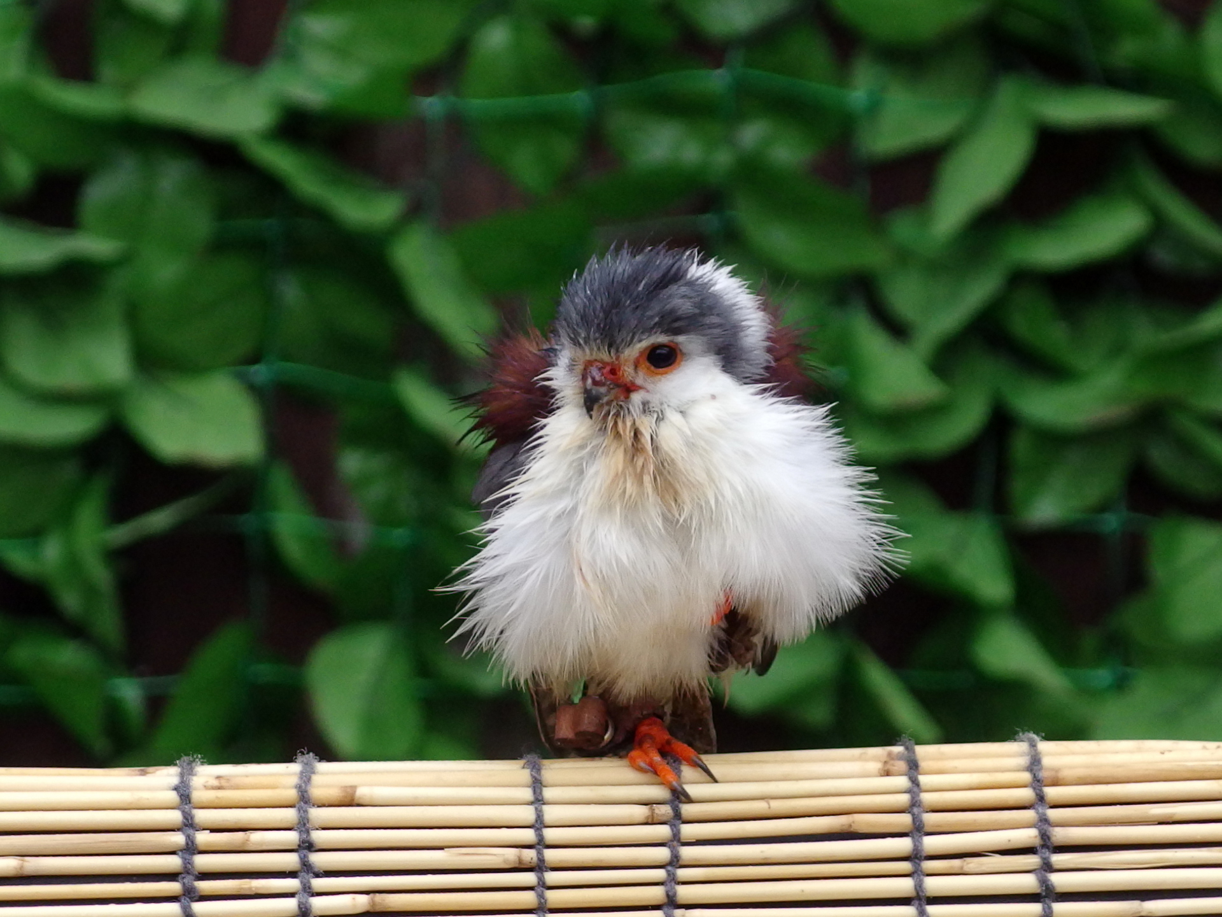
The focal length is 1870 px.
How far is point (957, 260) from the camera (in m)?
0.713
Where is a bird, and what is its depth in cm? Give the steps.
Location: (659, 505)
Endpoints: (629, 760), (688, 251)
Span in the image = √((688 − 629)² + (760 − 251)²) = 512 px
Real span ≈ 14.0 cm
Distance from the camera = focal length × real span / span in the image = 1870 × 14.0 / 512 = 51.1 cm
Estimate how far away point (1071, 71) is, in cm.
72.0
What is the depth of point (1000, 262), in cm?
70.9
